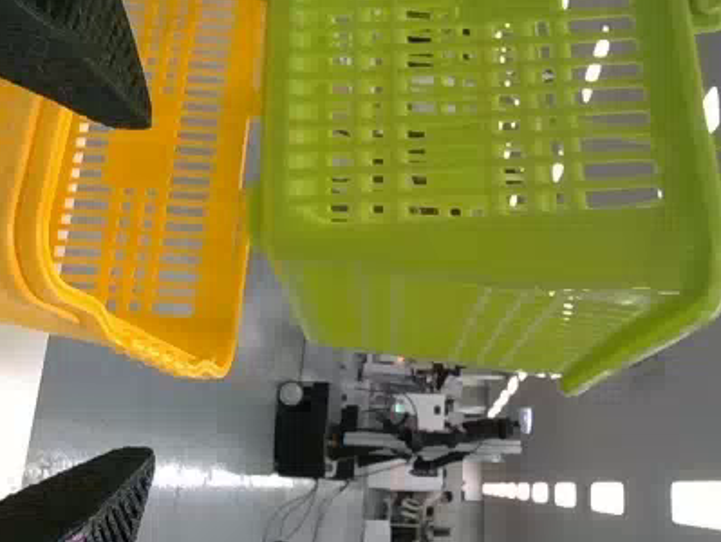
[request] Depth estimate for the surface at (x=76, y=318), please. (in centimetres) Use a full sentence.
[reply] The distance between the camera and the surface at (x=76, y=318) comes out to 31 cm.
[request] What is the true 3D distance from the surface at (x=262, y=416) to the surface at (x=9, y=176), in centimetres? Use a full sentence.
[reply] The surface at (x=262, y=416) and the surface at (x=9, y=176) are 404 cm apart.
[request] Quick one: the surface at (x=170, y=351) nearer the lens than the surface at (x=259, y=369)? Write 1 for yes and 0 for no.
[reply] 1
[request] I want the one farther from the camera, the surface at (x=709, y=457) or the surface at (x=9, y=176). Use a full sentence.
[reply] Between the surface at (x=709, y=457) and the surface at (x=9, y=176), the more distant from the lens is the surface at (x=709, y=457).
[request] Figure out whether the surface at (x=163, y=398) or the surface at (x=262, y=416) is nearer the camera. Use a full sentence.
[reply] Of the surface at (x=262, y=416) and the surface at (x=163, y=398), nearest the camera position is the surface at (x=163, y=398).
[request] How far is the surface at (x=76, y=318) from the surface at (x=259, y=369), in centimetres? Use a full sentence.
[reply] Going straight from the surface at (x=76, y=318) to the surface at (x=259, y=369) covers 383 cm.
